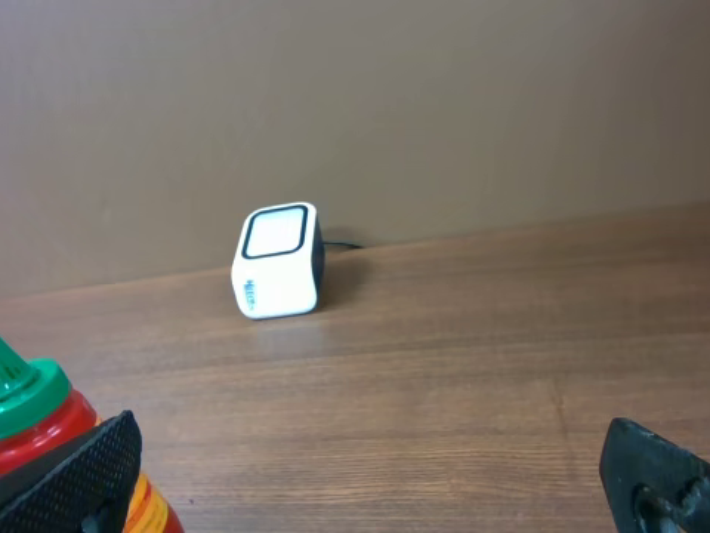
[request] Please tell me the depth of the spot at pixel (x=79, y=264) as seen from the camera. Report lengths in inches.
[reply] 28.2
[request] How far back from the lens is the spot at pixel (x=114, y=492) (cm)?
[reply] 8.8
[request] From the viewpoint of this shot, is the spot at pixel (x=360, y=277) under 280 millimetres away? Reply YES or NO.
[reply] NO
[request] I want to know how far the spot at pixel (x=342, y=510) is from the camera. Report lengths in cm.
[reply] 29.3
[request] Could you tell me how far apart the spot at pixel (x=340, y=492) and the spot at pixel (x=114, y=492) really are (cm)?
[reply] 24.3
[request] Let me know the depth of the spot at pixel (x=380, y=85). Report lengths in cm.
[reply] 53.9
